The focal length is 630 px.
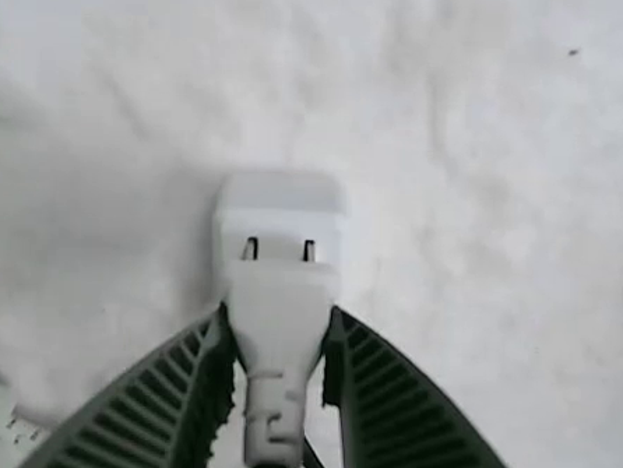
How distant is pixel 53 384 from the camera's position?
165mm

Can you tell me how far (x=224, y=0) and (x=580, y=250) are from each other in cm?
10.7

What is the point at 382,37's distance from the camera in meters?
0.144

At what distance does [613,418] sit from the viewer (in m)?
0.182

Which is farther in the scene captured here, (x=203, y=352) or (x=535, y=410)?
(x=535, y=410)

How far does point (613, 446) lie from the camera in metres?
0.186

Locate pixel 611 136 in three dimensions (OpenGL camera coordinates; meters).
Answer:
(0.072, 0.024, -0.158)

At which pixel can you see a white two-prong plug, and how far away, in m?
(280, 301), 0.122 m

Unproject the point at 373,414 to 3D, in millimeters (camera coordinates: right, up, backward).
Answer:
(10, -28, -102)

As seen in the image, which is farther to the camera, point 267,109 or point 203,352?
point 267,109

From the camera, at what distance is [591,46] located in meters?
0.150

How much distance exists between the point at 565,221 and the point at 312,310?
0.257 feet

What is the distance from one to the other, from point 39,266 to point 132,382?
74 millimetres

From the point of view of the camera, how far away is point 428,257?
6.61 inches

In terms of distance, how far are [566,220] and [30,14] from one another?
0.137 meters

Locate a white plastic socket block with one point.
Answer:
[280, 206]

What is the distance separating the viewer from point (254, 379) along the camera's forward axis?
115mm

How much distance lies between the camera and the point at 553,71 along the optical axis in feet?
0.500

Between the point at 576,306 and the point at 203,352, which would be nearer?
the point at 203,352
